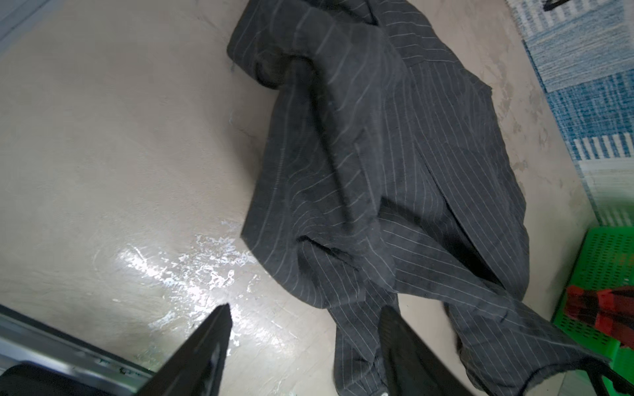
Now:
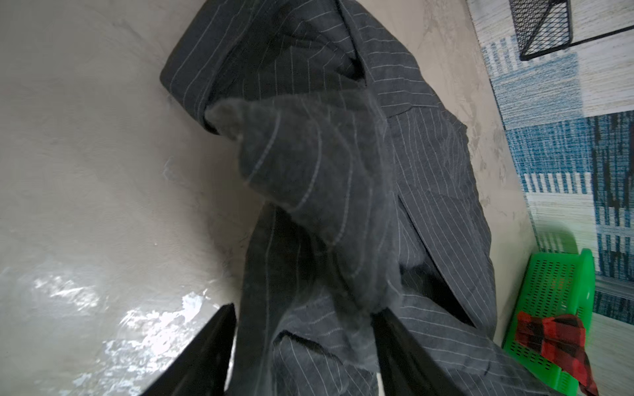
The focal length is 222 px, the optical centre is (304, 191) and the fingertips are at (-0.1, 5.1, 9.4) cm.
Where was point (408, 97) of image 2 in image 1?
[421, 51]
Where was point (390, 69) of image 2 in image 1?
[403, 26]
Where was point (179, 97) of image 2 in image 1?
[239, 61]
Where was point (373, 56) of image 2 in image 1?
[386, 15]
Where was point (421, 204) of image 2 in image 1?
[438, 154]
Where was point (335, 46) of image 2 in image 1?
[354, 14]
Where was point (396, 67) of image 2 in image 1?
[408, 24]
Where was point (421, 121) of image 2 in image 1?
[436, 75]
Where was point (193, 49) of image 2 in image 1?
[247, 25]
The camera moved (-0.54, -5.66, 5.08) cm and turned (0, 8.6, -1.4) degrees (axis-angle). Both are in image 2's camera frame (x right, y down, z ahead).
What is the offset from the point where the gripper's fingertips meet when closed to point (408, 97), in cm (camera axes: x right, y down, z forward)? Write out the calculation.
Match in image 1: (421, 51)
Lens distortion: small, but non-square pixels can throw off triangulation
Estimated depth ≈ 25.4 cm
Right of the camera ≈ 12.0 cm
Down from the camera ≈ -10.2 cm
From the fingertips = (right, down, depth) - fingertips = (12.0, -10.2, 25.4) - (-0.1, 5.1, 9.4) = (12.1, -15.3, 16.0) cm
Between the fingers? no
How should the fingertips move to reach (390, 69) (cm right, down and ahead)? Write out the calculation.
Match in image 1: (403, 26)
Lens distortion: small, but non-square pixels can throw off triangulation
Estimated depth ≈ 23.2 cm
Right of the camera ≈ 9.1 cm
Down from the camera ≈ -12.0 cm
From the fingertips = (right, down, depth) - fingertips = (9.1, -12.0, 23.2) - (-0.1, 5.1, 9.4) = (9.2, -17.1, 13.8) cm
Between the fingers? no
